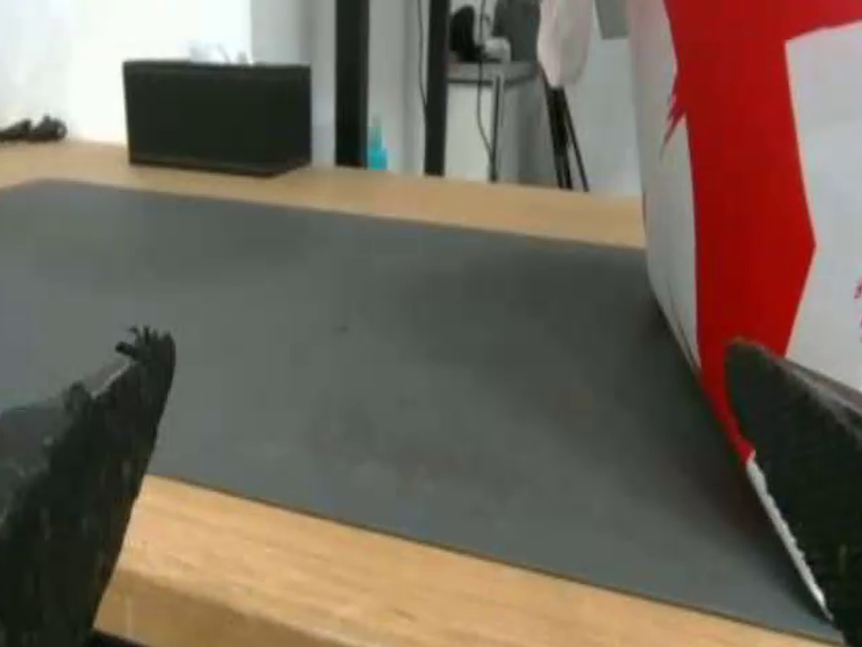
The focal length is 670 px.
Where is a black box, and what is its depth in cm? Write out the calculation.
Position in the image: (215, 117)
Endpoints: (125, 115), (310, 121)
Apparent size = √((310 − 125)² + (121 − 115)²) = 185 px
Actual size ≈ 23.0 cm
Depth = focal length × actual size / apparent size = 670 × 23.0 / 185 = 83.3 cm
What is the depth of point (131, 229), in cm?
58.6
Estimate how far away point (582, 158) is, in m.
2.991
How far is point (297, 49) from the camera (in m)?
1.034
